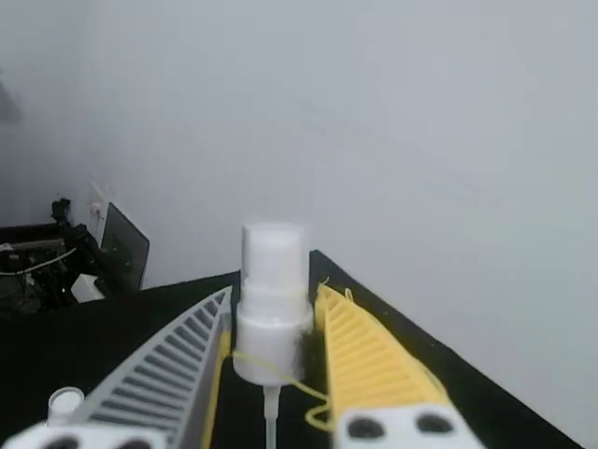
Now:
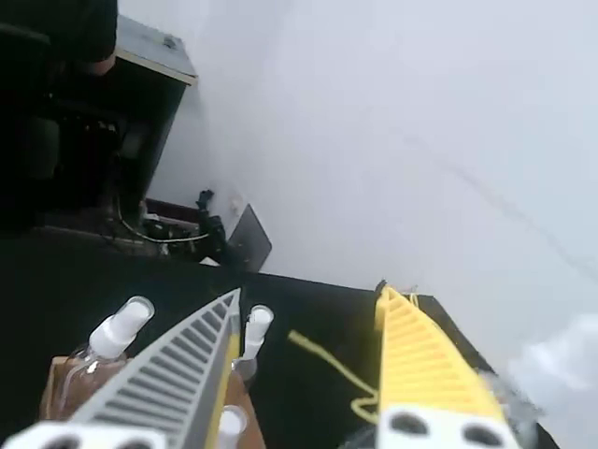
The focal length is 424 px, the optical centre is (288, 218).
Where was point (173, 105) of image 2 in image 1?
out of view
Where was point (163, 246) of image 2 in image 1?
[26, 277]
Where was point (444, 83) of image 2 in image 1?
[268, 25]
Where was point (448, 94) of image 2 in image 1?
[275, 37]
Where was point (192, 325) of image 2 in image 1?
on the gripper
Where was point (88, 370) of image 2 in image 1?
out of view
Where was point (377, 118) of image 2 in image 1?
[213, 77]
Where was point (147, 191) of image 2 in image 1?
out of view
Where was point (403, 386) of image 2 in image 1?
on the gripper
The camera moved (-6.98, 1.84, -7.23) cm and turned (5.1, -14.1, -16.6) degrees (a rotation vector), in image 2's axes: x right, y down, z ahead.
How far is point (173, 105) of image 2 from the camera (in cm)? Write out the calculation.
Match in image 1: out of view, so can't triangulate
Depth by eye ≈ 194.5 cm
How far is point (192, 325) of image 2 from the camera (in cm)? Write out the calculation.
Match in image 1: it moves with the camera, so can't triangulate
Depth by eye ≈ 10.5 cm
